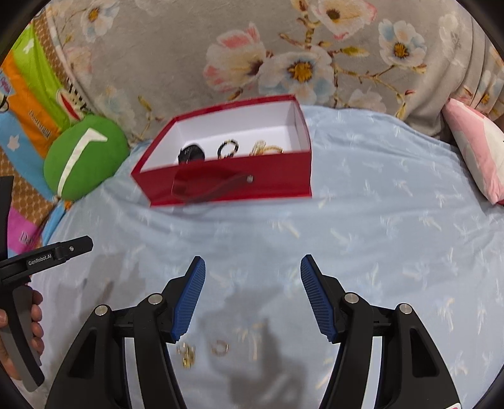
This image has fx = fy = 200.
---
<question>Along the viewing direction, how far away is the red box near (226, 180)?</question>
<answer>Roughly 31.3 cm</answer>
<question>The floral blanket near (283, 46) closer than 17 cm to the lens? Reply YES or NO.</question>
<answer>NO</answer>
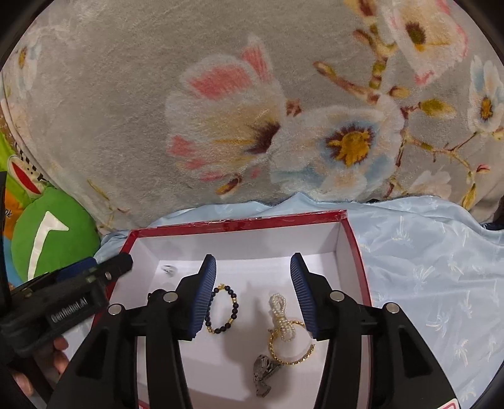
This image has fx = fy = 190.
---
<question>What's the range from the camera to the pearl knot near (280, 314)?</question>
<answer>Roughly 22.7 cm</answer>
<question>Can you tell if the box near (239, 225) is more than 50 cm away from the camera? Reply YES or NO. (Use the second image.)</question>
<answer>NO</answer>
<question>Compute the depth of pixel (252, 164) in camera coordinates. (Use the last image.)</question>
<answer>Roughly 27.6 cm</answer>
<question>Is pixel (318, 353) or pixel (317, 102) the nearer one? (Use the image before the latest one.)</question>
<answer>Pixel (318, 353)</answer>
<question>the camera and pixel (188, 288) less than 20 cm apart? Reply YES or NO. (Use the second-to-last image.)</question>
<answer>YES</answer>
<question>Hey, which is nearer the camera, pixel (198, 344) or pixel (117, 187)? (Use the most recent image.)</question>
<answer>Pixel (198, 344)</answer>
